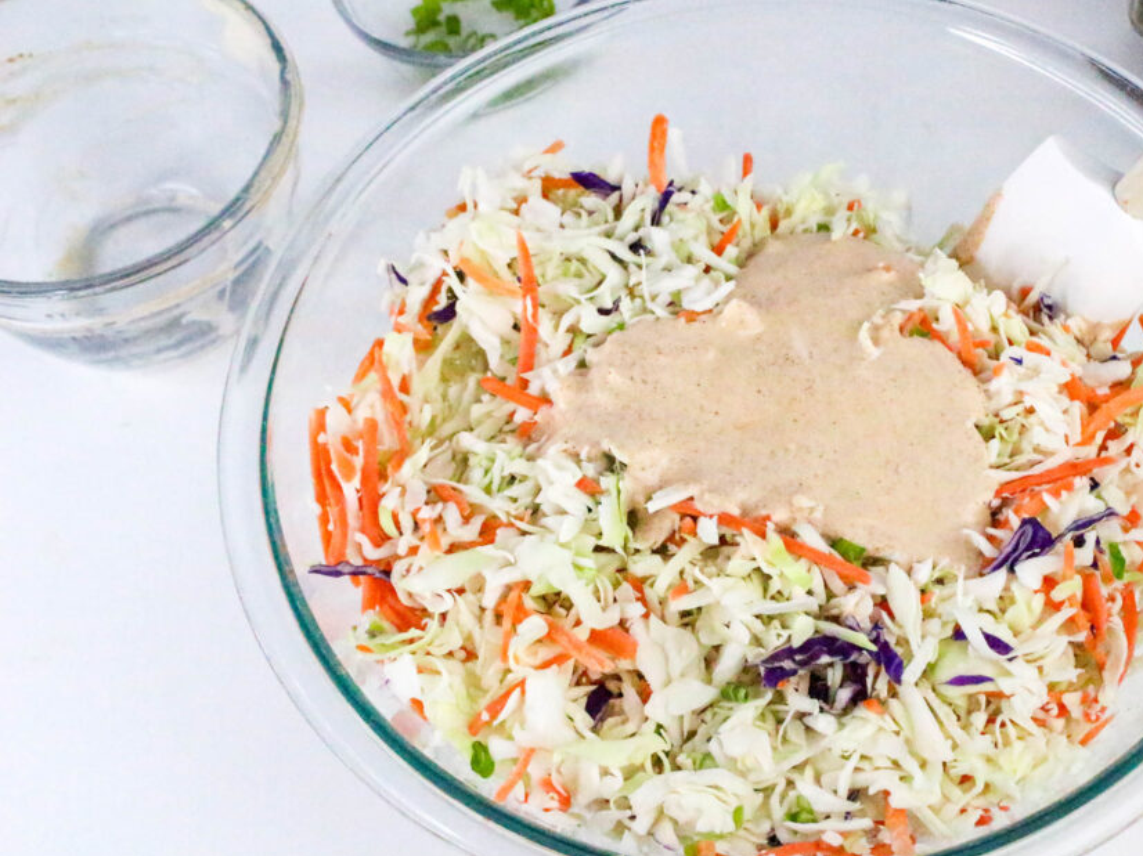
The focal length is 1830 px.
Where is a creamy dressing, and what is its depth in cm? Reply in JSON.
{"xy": [794, 405], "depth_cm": 45.8}
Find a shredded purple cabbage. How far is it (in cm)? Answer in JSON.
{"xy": [829, 656], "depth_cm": 44.3}
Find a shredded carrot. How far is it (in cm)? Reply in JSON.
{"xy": [786, 542], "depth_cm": 44.6}
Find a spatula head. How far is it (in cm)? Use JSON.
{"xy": [1066, 238], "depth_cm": 47.4}
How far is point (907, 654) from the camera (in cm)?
44.6
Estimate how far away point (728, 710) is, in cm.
44.4
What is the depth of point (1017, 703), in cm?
43.9
